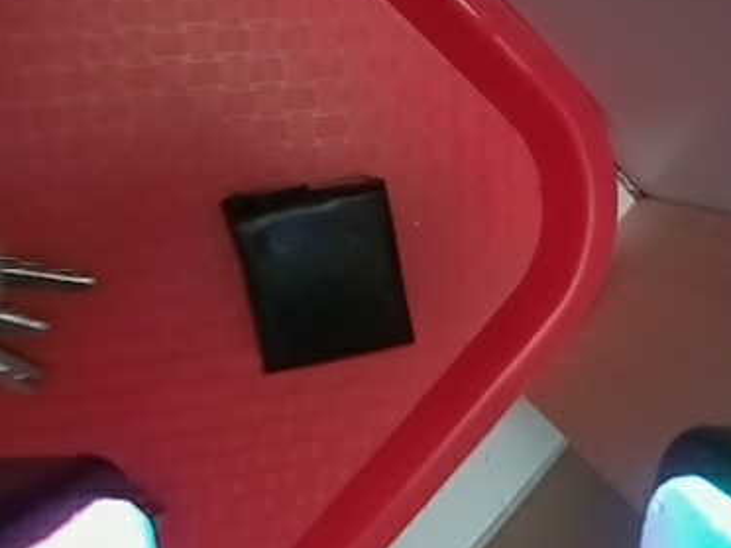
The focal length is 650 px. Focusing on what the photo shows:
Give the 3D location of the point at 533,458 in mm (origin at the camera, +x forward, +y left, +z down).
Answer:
(239, -62, 69)

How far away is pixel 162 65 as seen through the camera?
0.177 m

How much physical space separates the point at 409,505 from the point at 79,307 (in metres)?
0.117

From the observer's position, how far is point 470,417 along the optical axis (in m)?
0.205

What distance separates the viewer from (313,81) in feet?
0.614

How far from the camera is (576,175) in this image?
7.83 inches

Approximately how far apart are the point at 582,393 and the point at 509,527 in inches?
3.06

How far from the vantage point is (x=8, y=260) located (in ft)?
0.580

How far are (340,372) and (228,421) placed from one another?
38 mm

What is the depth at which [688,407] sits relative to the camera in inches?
6.09

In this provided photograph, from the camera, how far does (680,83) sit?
152 millimetres

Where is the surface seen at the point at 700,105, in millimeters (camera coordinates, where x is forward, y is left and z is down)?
(153, -81, -41)

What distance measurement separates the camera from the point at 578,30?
0.167m

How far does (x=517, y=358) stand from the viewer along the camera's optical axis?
204mm

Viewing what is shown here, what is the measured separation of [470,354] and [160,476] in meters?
0.106

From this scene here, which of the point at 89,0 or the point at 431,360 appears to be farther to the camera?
the point at 431,360

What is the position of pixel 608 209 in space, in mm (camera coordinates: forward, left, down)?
(201, -76, -20)

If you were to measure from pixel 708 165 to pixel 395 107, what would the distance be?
0.089 meters

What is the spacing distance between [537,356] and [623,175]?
0.066 metres
